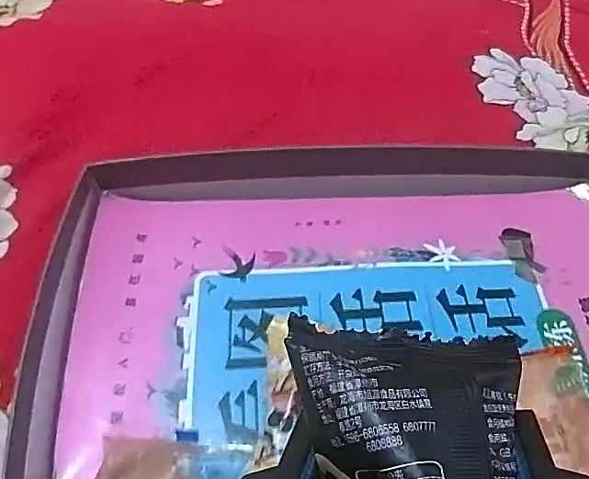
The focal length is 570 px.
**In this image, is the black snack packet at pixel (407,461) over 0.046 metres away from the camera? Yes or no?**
yes

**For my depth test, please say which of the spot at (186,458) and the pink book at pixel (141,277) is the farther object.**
the pink book at pixel (141,277)

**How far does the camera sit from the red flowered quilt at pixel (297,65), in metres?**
around 0.412 metres

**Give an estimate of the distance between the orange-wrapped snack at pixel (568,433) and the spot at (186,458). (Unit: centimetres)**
around 13.7 centimetres

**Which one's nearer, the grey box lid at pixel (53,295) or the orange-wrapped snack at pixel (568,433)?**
the orange-wrapped snack

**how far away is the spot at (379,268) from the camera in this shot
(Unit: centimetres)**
around 27.1 centimetres

